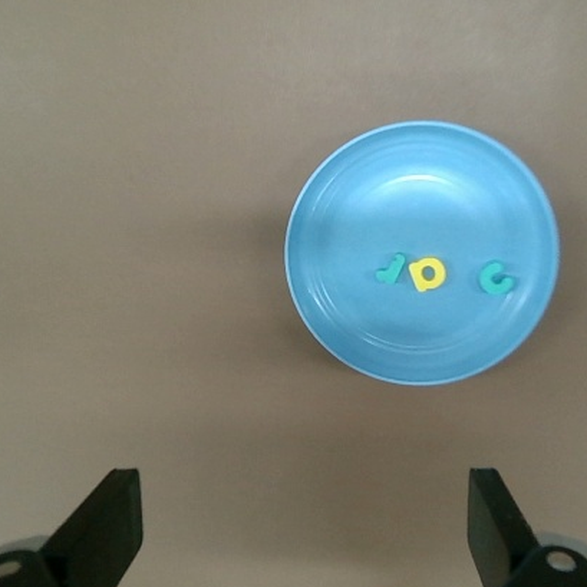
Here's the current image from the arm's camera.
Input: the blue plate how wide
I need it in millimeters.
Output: 197 millimetres
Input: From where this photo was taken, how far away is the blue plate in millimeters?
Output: 423 millimetres
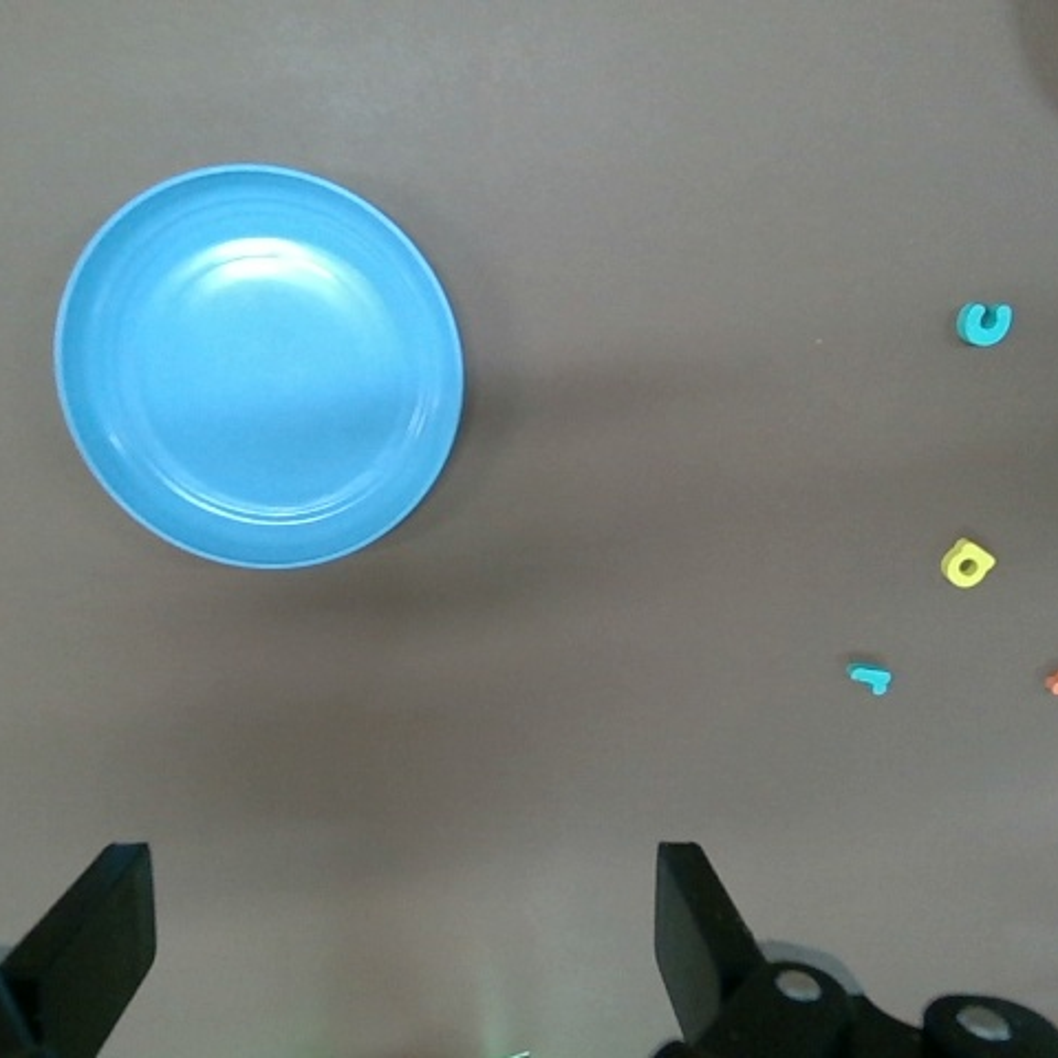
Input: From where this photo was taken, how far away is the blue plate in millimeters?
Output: 436 millimetres
